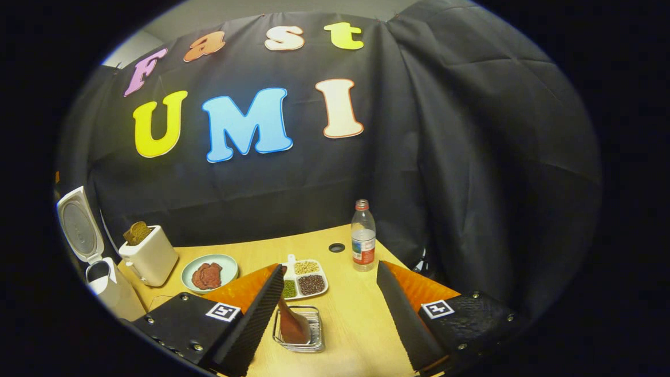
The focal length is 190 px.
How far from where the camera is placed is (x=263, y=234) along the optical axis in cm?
71.2

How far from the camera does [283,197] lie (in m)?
0.712

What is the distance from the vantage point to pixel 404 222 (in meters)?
0.766

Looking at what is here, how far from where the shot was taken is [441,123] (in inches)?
23.36

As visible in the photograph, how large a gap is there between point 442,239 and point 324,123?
71.4 centimetres

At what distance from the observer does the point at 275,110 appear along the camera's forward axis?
637 mm

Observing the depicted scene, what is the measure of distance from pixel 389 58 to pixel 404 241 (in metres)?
1.017

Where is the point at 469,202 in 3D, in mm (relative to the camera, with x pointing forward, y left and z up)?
(541, -494, -57)

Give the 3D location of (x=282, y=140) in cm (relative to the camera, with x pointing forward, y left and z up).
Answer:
(67.0, 20.1, 21.3)

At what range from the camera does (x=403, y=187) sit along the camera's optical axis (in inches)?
29.35

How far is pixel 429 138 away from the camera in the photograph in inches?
24.87

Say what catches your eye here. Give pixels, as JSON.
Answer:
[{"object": "chopstick holder", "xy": [316, 333]}]

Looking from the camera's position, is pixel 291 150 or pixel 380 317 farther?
pixel 291 150

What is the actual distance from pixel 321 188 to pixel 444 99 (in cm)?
67.3

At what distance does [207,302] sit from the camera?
5.9 centimetres

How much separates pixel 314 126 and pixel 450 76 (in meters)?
0.636

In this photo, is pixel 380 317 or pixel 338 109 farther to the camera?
pixel 338 109

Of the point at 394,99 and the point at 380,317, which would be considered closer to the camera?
the point at 380,317
